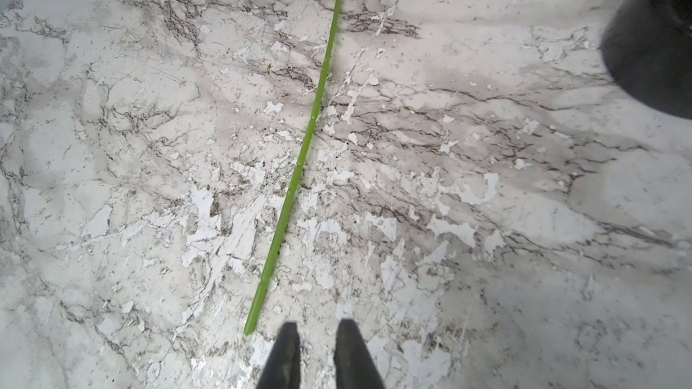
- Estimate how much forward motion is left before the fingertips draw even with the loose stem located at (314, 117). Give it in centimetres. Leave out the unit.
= 15.9
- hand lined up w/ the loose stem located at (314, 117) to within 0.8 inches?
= Yes
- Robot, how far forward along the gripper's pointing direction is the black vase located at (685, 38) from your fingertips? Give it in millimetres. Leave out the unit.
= 104
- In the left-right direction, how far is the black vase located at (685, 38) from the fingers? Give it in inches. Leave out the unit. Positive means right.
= 7.2
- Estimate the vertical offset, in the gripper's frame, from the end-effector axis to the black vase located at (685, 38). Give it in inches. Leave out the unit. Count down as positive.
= -2.7
